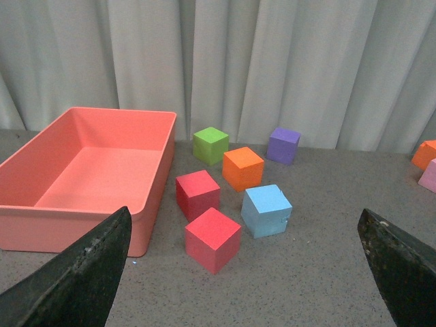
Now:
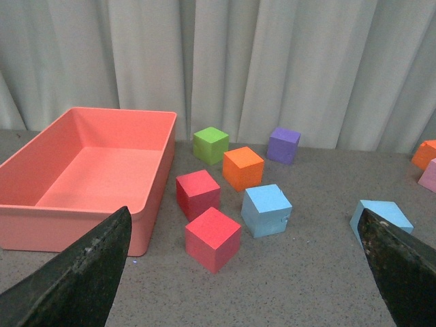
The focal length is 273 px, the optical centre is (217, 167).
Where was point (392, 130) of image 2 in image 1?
[392, 130]
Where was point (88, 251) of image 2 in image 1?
on the gripper
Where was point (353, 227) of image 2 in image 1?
[353, 227]
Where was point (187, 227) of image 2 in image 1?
[186, 227]
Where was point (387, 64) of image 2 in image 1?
[387, 64]
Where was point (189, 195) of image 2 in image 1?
[189, 196]
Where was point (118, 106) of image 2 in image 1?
[117, 106]
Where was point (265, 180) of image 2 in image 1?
[265, 181]
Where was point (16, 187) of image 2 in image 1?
[15, 187]
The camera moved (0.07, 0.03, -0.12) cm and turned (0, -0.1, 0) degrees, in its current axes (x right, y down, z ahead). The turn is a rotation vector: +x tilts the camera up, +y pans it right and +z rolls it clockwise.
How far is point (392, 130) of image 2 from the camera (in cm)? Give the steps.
Match in image 1: (392, 130)
Lens distortion: small
With the camera's turn undone = (392, 130) rotated by (0, 0.1, 0) degrees = (393, 130)
Disparity in x = 393 - 392 = 1 px, too small to triangulate
Estimated depth: about 71.3 cm
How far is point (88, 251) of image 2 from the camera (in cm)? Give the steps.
Match in image 1: it moves with the camera, so can't triangulate
Estimated depth: about 7.3 cm
